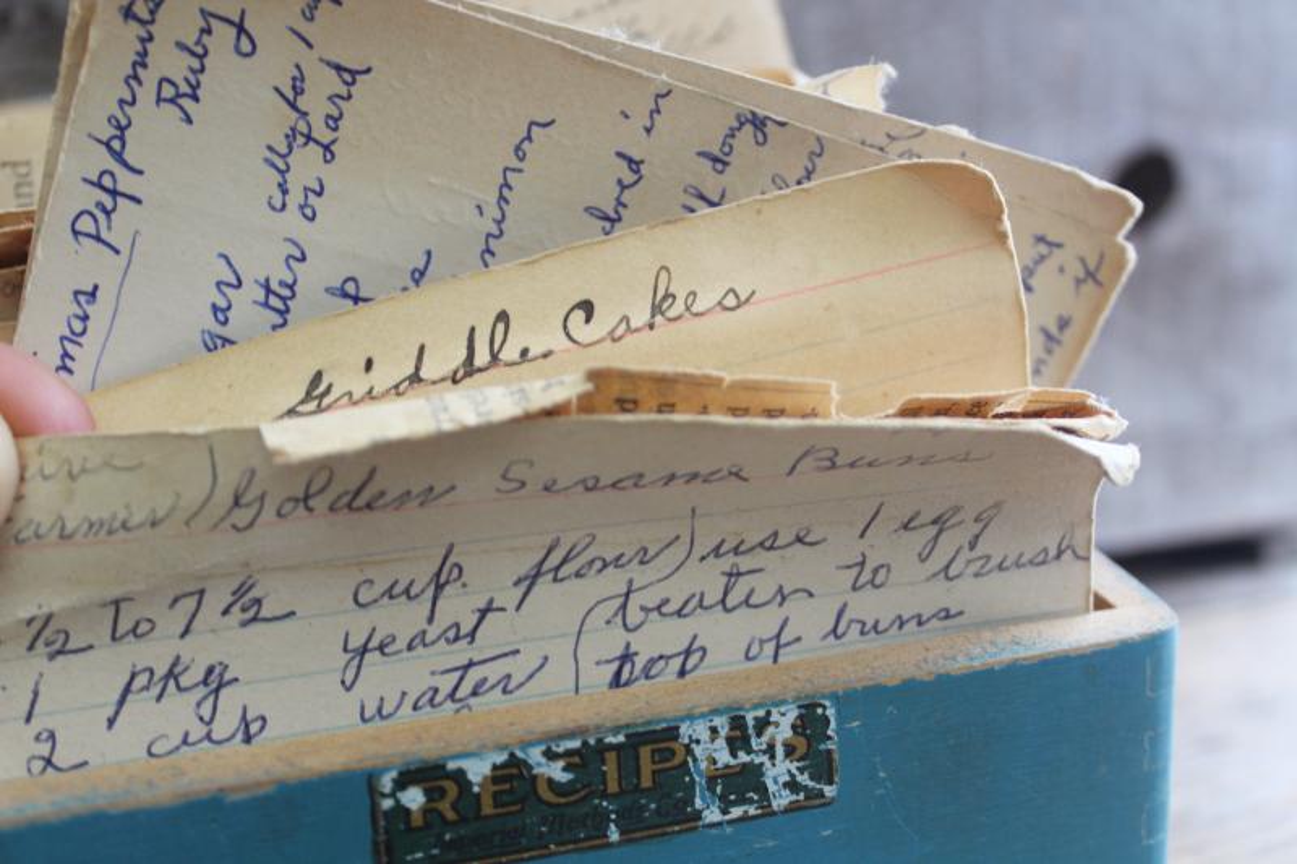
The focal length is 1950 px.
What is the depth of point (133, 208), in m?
0.221
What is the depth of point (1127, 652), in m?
0.225
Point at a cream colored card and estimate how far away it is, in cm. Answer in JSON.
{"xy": [668, 305], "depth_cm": 22.6}
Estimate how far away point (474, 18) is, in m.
0.221
